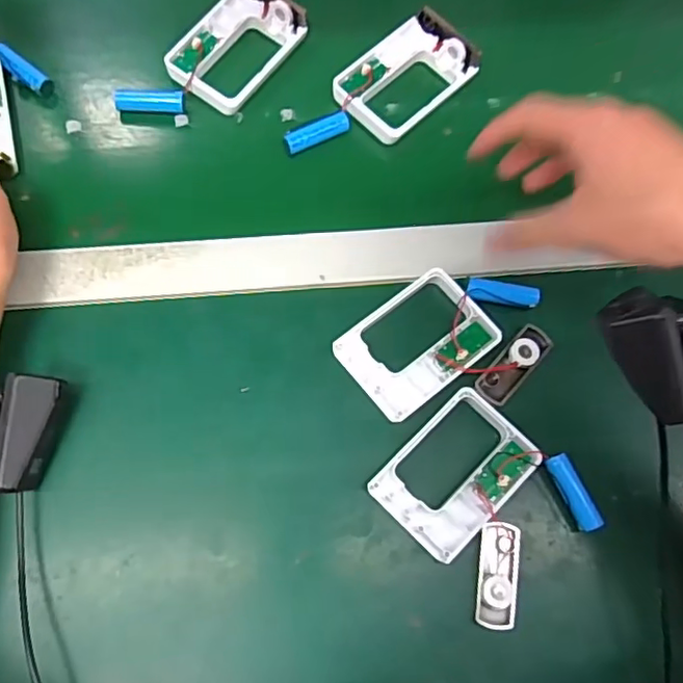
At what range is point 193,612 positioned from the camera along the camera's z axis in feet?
1.090

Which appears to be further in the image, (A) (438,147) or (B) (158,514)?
(A) (438,147)

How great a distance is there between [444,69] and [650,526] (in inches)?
14.19

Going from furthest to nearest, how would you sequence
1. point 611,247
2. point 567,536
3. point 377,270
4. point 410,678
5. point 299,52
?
point 299,52
point 377,270
point 567,536
point 410,678
point 611,247

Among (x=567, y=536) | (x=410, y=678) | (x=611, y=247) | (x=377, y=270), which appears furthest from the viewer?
(x=377, y=270)

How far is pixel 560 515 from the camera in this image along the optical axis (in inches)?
14.96

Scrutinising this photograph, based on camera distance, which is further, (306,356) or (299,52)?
(299,52)

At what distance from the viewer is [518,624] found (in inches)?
13.84

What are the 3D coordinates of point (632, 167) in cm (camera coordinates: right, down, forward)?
(12.9, -7.6, 29.2)

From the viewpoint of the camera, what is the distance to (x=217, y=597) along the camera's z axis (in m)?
0.337

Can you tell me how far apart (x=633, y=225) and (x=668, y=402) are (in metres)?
0.094

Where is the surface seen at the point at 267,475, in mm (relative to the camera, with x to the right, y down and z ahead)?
(-48, 87, 364)

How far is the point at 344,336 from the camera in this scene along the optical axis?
39.2cm

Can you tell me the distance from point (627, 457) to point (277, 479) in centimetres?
22.7

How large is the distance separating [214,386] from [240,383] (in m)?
0.017

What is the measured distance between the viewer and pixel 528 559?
0.370 m

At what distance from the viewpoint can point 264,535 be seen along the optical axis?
353 mm

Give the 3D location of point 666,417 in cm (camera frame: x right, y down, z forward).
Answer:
(16.8, 4.2, 32.4)

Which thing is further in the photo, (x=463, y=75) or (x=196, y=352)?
(x=463, y=75)

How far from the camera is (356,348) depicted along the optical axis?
1.285ft

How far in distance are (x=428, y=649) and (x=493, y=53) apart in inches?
31.60

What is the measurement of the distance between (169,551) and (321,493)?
3.96 inches

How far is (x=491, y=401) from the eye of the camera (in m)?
0.399
